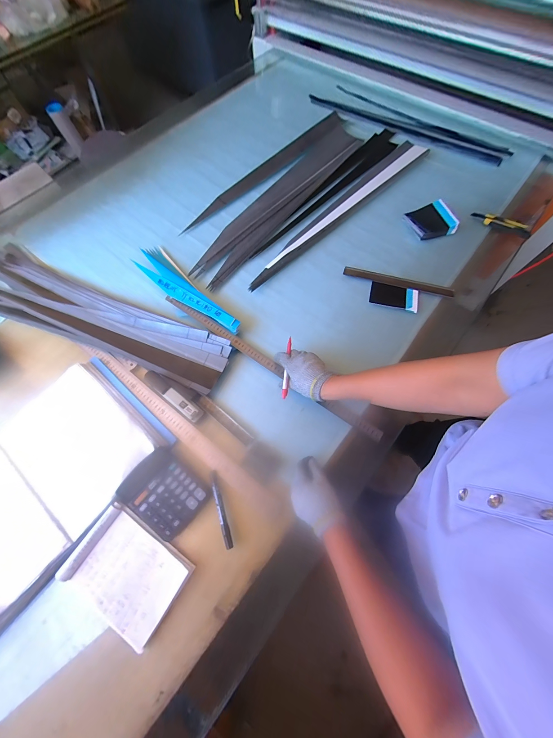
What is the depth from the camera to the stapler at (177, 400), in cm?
57.3
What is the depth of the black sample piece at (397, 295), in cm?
69.0
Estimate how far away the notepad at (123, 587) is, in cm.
46.5
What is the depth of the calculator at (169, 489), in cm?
50.6
